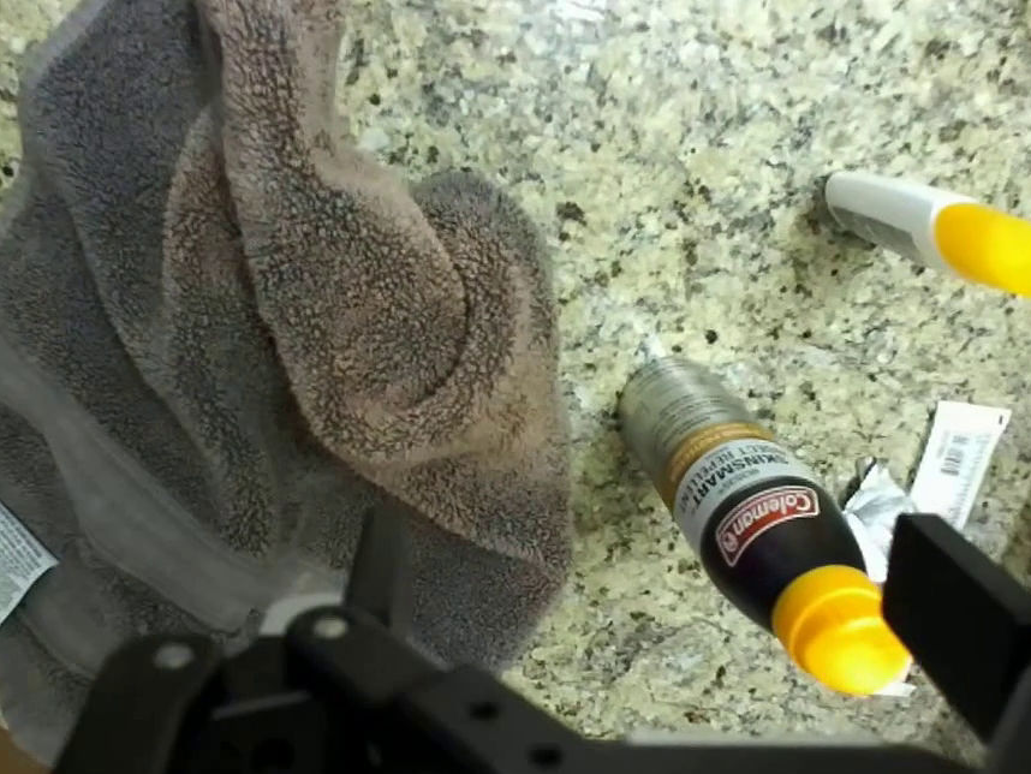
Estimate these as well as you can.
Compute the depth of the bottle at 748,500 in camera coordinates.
Approximately 30.6 centimetres.
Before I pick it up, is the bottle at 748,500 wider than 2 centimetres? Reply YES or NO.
YES.
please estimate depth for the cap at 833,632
Approximately 26.0 centimetres.
